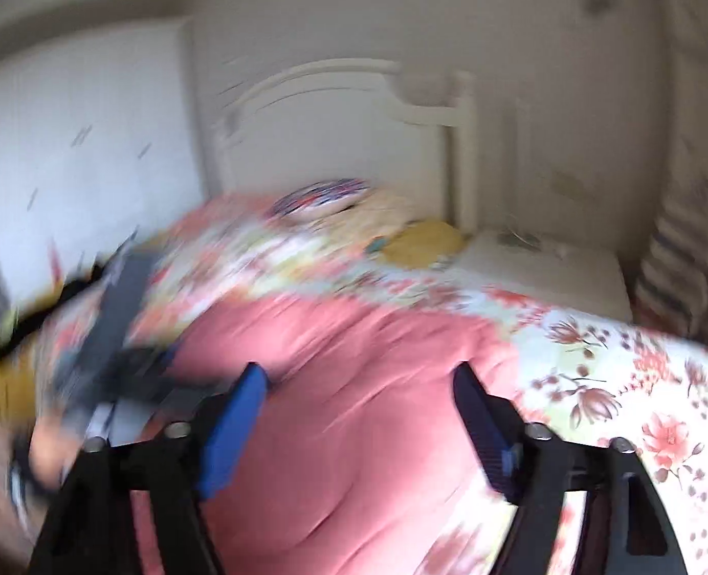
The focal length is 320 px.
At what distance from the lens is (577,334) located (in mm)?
322

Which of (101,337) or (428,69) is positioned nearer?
(101,337)

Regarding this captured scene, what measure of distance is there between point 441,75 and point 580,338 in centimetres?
98.2

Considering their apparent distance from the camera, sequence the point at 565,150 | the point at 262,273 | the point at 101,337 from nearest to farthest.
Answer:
the point at 101,337
the point at 262,273
the point at 565,150

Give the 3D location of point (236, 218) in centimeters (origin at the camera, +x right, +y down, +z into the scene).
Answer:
(-30.3, -17.7, 75.8)

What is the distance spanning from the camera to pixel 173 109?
68.48 inches

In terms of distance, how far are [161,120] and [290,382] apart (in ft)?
7.72

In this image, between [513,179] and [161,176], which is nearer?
[513,179]

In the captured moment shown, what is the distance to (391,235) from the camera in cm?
101.7

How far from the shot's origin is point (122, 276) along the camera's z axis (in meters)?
0.15

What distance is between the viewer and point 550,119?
749 millimetres

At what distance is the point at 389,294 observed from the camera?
45.9cm

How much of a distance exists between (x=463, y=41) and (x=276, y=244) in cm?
92.7

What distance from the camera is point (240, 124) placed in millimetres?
1538

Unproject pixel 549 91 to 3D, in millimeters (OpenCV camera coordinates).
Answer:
(611, -613, 703)

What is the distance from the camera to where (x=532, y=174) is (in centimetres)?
87.8

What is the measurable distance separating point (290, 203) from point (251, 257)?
585 millimetres

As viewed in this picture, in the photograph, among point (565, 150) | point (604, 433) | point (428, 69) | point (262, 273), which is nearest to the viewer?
point (604, 433)

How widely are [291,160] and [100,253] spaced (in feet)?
4.75

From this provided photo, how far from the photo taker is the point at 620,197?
712 millimetres

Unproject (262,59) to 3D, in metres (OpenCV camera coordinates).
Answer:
(-0.480, -1.192, 1.283)

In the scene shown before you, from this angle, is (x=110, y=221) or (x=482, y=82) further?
(x=110, y=221)

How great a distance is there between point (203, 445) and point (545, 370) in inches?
13.13
